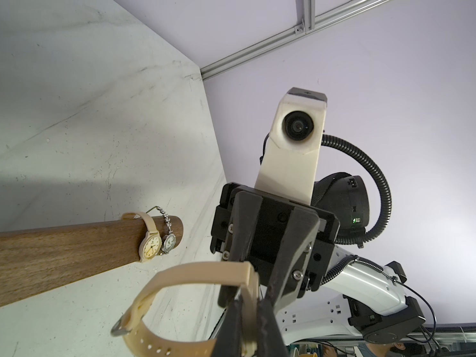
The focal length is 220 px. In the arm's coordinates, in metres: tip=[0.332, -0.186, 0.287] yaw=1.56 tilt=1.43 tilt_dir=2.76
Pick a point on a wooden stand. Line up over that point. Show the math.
Wooden stand: pixel (5, 267)
Going straight down, the gripper lands at: (136, 324)
Error right in the image ≈ -0.022 m
Error up in the image ≈ 0.038 m
Image right, in the arm's axes = (cos(yaw), sin(yaw)) = (cos(1.56), sin(1.56)) = (0.011, 1.000)
Image up, in the arm's axes = (-sin(yaw), cos(yaw)) = (-1.000, 0.011)
Move = error right × image right + error up × image up = -0.022 × (0.011, 1.000) + 0.038 × (-1.000, 0.011) = (-0.038, -0.022) m
Goal = tip + move = (0.332, -0.186) + (-0.038, -0.022) = (0.294, -0.208) m
Length of the move = √((-0.038)² + (-0.022)²) = 0.044 m
Lined up already (within 0.02 m)? 0.044 ≥ 0.02, so no
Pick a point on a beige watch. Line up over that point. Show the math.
Beige watch: pixel (150, 246)
Going straight down, the gripper lands at: (136, 324)
Error right in the image ≈ 0.093 m
Error up in the image ≈ 0.107 m
Image right, in the arm's axes = (cos(yaw), sin(yaw)) = (cos(1.56), sin(1.56)) = (0.011, 1.000)
Image up, in the arm's axes = (-sin(yaw), cos(yaw)) = (-1.000, 0.011)
Move = error right × image right + error up × image up = 0.093 × (0.011, 1.000) + 0.107 × (-1.000, 0.011) = (-0.106, 0.094) m
Goal = tip + move = (0.332, -0.186) + (-0.106, 0.094) = (0.226, -0.092) m
Length of the move = √((-0.106)² + 0.094²) = 0.142 m
Lined up already (within 0.02 m)? 0.142 ≥ 0.02, so no
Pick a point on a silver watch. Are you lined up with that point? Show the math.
Silver watch: pixel (170, 239)
Going straight down, the gripper lands at: (136, 324)
Error right in the image ≈ 0.123 m
Error up in the image ≈ 0.131 m
Image right, in the arm's axes = (cos(yaw), sin(yaw)) = (cos(1.56), sin(1.56)) = (0.011, 1.000)
Image up, in the arm's axes = (-sin(yaw), cos(yaw)) = (-1.000, 0.011)
Move = error right × image right + error up × image up = 0.123 × (0.011, 1.000) + 0.131 × (-1.000, 0.011) = (-0.130, 0.124) m
Goal = tip + move = (0.332, -0.186) + (-0.130, 0.124) = (0.202, -0.062) m
Length of the move = √((-0.130)² + 0.124²) = 0.180 m
Lined up (within 0.02 m)? 0.180 ≥ 0.02, so no
